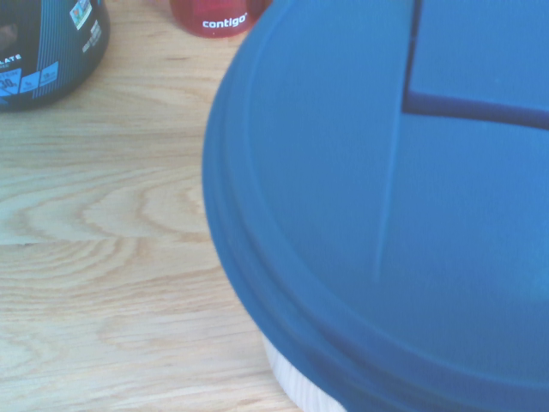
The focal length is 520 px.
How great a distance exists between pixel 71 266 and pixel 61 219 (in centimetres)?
3.3

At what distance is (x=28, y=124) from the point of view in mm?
364

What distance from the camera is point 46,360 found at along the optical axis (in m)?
0.296

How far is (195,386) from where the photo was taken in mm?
291

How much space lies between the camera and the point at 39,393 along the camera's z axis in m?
0.289

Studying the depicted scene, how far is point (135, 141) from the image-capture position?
358mm

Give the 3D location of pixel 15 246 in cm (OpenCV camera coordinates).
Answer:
(-16.1, 2.8, 32.5)

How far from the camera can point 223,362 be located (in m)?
0.296

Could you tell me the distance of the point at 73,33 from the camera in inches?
13.57

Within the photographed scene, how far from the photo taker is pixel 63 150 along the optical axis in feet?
1.164

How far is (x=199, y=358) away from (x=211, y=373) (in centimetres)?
1.1

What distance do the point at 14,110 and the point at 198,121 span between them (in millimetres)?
127

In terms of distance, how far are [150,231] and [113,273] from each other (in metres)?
0.034

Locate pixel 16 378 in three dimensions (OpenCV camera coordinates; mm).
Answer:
(-144, 99, 292)

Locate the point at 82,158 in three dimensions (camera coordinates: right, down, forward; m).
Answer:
(-0.130, -0.029, 0.352)

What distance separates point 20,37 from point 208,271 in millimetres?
182

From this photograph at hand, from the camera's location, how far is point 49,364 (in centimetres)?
29.5

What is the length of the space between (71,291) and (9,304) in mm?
36
